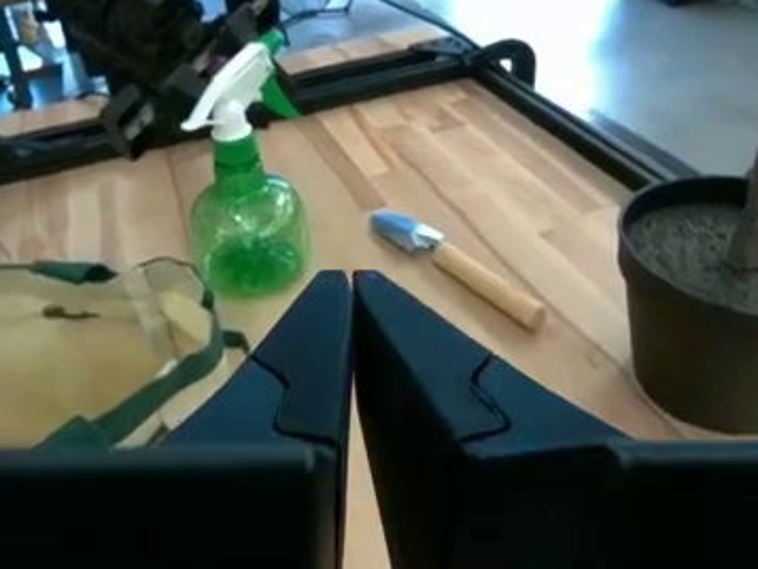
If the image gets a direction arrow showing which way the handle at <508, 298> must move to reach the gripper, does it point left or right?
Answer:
left
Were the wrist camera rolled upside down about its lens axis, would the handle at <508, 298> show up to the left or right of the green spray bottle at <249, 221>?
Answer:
left
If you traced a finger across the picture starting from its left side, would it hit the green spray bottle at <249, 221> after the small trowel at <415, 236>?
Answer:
no
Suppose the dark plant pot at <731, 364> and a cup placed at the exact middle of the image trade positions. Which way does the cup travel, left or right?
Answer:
right
